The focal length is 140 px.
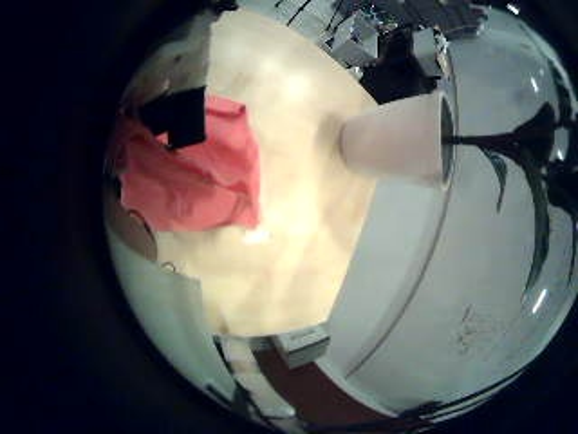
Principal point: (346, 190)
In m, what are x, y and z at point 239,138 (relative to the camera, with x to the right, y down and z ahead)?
(-0.159, -0.078, 0.159)

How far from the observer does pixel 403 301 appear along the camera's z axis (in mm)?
602

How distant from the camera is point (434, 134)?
156 millimetres

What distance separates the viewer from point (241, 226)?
0.626 feet

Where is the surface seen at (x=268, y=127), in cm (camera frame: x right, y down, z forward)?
(-13.4, -10.8, 19.7)

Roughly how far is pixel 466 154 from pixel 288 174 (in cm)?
85.2

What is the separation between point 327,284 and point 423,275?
548 millimetres

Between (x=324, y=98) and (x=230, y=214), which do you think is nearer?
(x=230, y=214)

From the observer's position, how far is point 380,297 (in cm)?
69.3

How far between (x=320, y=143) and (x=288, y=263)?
0.879ft

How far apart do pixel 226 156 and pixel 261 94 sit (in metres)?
0.12

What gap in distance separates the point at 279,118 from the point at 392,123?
0.20 metres

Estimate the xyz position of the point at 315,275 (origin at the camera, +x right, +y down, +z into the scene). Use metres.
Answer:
(-0.084, 0.225, 0.319)

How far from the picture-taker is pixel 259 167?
0.19 meters

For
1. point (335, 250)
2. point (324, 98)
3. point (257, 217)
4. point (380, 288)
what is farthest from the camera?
point (380, 288)

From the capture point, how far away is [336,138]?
0.961 feet

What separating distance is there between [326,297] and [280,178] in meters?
0.39

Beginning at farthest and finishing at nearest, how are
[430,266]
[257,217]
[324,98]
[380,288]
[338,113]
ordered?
[380,288], [430,266], [338,113], [324,98], [257,217]

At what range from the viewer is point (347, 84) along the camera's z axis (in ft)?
0.92

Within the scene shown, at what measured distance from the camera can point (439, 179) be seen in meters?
0.18

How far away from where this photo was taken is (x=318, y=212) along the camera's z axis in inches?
11.66

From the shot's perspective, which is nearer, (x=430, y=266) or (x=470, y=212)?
(x=470, y=212)

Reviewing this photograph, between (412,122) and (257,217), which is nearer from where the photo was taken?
(412,122)
